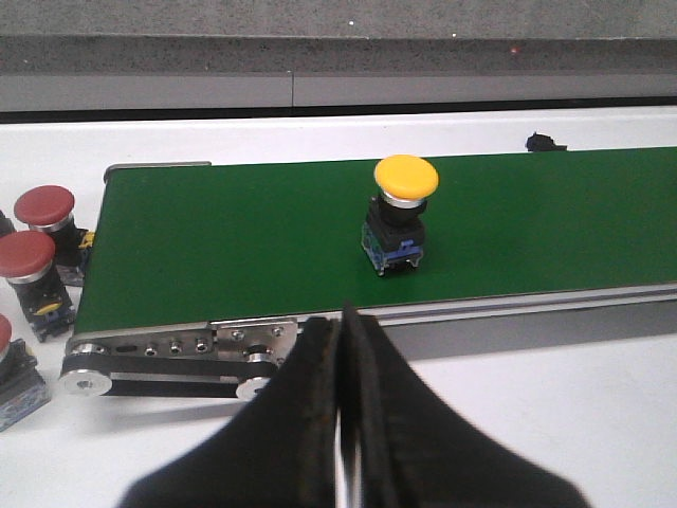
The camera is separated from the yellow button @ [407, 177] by 12 inches.
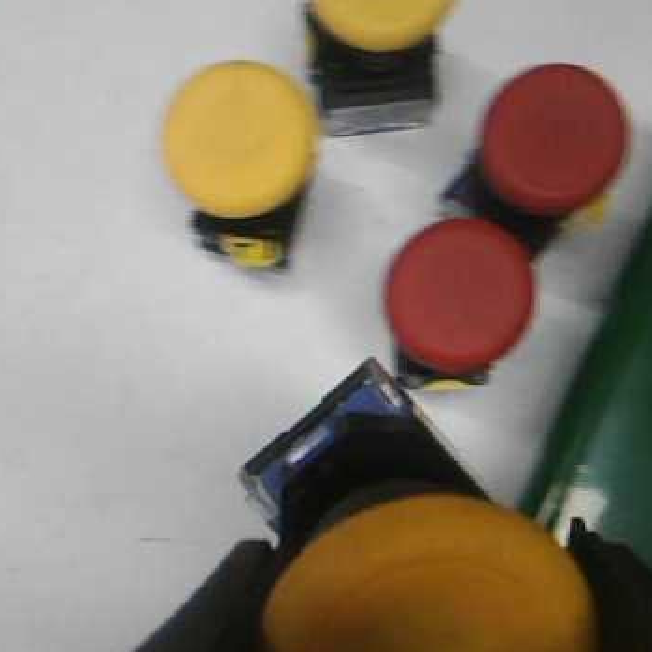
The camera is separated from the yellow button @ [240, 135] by 9 inches.
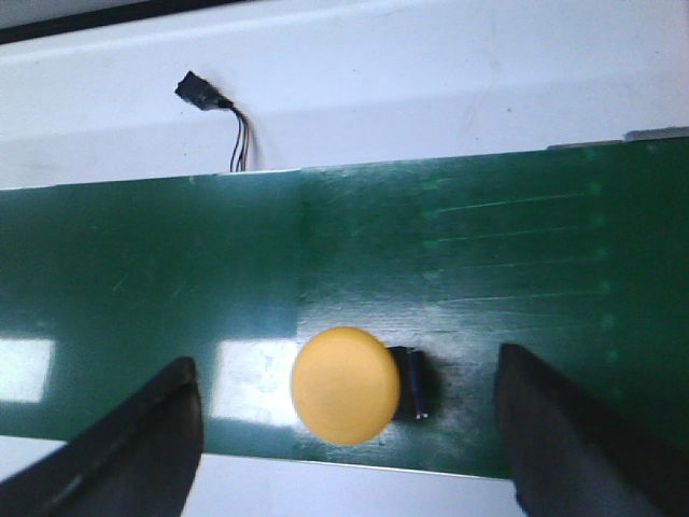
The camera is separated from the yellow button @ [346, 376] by 7 inches.
